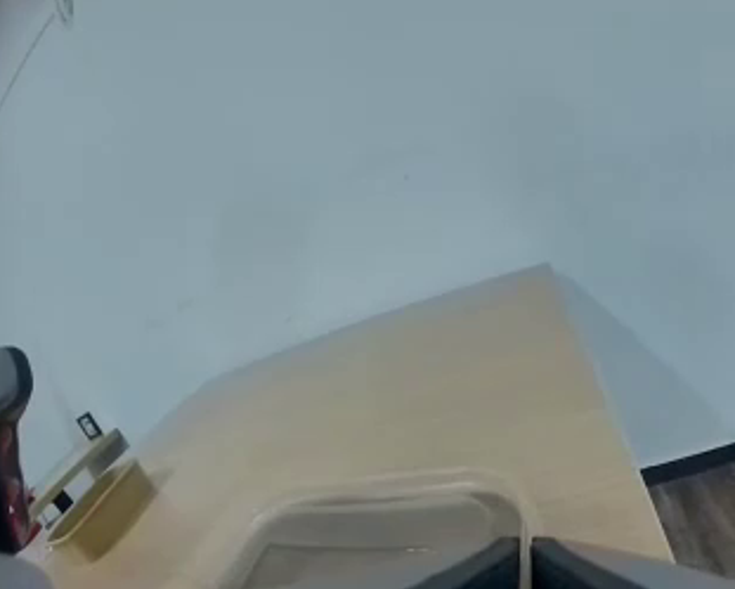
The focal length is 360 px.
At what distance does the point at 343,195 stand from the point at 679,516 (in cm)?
127.8

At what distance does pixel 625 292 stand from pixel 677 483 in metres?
0.71

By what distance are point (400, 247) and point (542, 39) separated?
53.1 centimetres

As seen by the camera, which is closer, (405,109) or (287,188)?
(405,109)

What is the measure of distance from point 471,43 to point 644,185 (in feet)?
1.52

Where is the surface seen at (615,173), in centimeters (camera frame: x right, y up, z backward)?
(48.1, 27.6, -61.0)

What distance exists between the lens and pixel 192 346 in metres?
1.16

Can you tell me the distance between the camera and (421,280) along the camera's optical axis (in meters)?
0.83

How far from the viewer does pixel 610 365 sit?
70.4 centimetres

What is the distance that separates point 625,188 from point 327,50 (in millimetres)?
706

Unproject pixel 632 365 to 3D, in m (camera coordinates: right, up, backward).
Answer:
(0.624, -0.159, -0.684)

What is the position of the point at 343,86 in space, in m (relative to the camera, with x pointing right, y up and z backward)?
(-0.075, 0.446, -0.783)

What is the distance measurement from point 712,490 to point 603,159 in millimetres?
1029

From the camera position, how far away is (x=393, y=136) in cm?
77.1

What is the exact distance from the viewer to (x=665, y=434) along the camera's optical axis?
67.6cm

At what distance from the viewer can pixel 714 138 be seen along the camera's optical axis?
0.50 metres

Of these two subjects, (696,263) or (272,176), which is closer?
(696,263)

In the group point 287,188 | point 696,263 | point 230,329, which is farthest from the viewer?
point 230,329

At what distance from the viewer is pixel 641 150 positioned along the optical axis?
22.68 inches

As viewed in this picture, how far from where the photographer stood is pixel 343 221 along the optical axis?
2.834 feet

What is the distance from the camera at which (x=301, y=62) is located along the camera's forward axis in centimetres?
80.3

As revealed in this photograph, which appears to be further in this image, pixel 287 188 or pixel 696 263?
pixel 287 188

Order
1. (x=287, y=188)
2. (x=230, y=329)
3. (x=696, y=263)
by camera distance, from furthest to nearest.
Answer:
(x=230, y=329) → (x=287, y=188) → (x=696, y=263)
